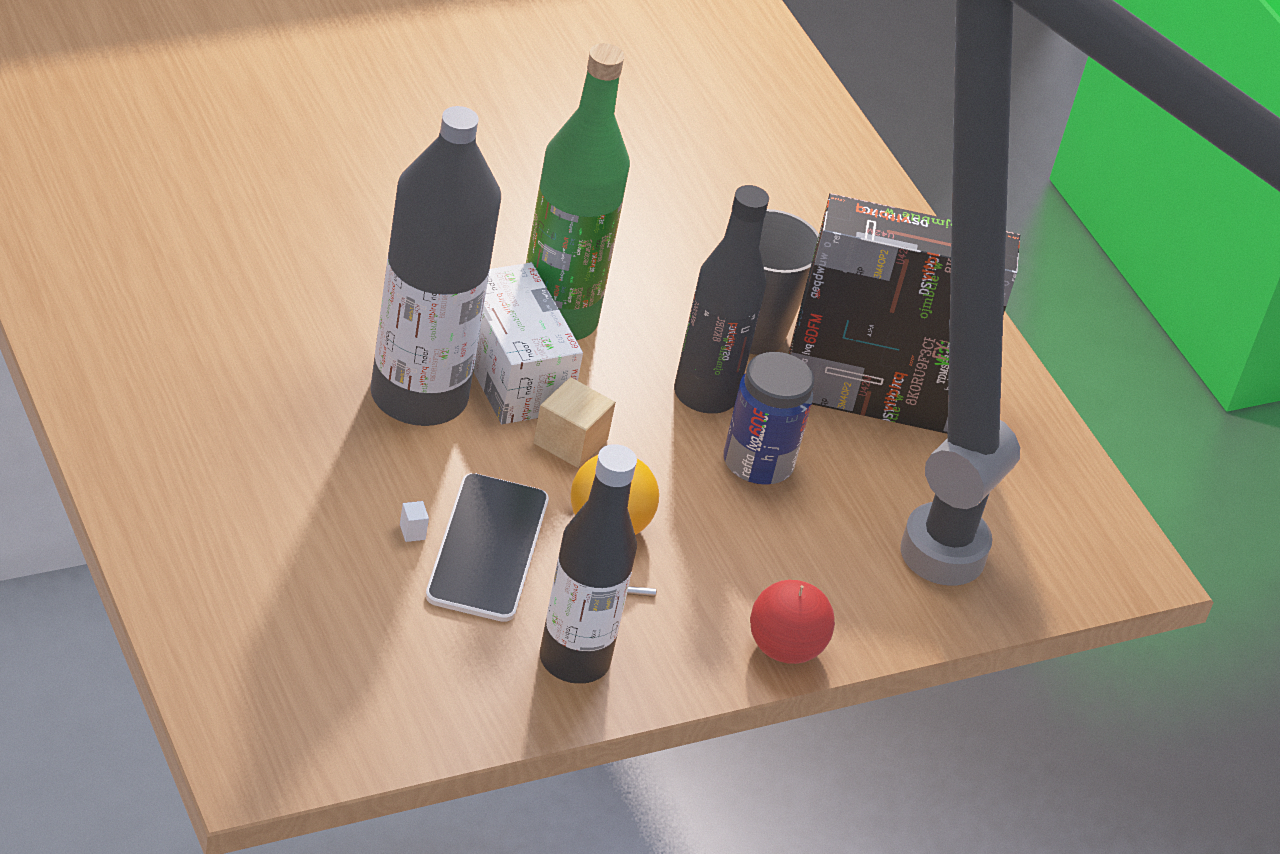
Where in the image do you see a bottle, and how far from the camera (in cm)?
[592, 575], 244.6 cm

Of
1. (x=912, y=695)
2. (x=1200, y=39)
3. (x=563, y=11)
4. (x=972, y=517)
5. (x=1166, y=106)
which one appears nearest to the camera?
(x=1166, y=106)

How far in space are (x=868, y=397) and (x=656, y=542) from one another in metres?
0.27

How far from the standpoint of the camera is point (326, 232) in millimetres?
2890

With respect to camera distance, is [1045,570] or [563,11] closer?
[1045,570]

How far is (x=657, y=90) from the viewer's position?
3128 mm

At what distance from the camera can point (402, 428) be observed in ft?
8.91

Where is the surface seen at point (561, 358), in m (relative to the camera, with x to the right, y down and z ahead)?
(-0.069, -0.060, 2.710)

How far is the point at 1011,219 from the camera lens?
453.9 cm

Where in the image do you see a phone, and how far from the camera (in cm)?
(487, 547), 261.8 cm

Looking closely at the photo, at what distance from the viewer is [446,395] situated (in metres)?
2.71

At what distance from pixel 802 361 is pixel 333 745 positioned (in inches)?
21.78

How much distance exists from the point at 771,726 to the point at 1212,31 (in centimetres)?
116.4

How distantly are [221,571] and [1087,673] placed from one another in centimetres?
162.7

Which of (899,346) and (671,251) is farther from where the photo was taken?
(671,251)

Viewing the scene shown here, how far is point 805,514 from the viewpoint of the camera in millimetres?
2719

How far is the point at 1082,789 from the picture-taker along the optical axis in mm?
3755

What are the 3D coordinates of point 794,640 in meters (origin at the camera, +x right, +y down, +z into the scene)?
(0.127, 0.176, 2.545)

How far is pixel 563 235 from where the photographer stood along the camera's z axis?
2747mm
